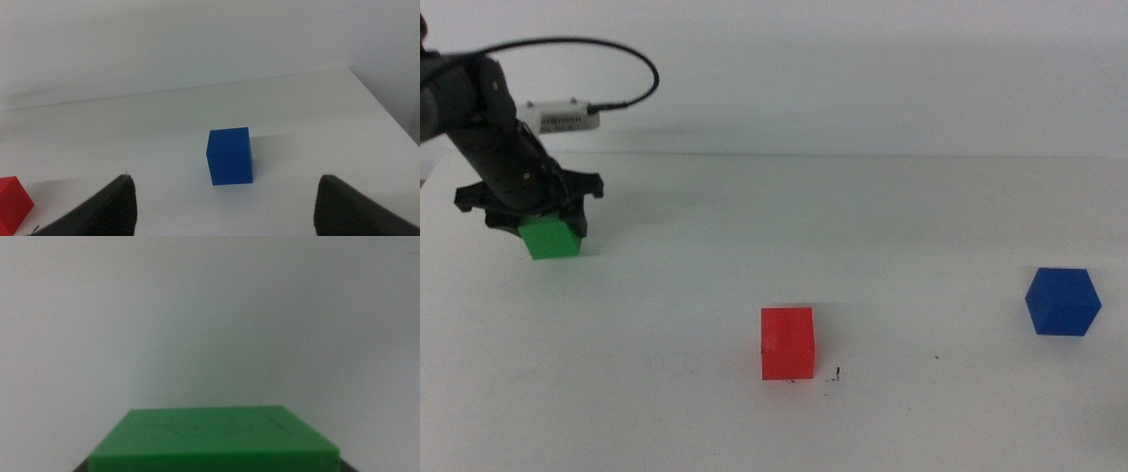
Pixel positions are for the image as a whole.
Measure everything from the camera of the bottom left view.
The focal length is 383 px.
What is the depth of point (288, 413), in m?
0.135
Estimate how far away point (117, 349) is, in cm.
15.1
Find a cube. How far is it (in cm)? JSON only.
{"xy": [215, 462], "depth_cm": 8.5}
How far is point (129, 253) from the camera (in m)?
0.148
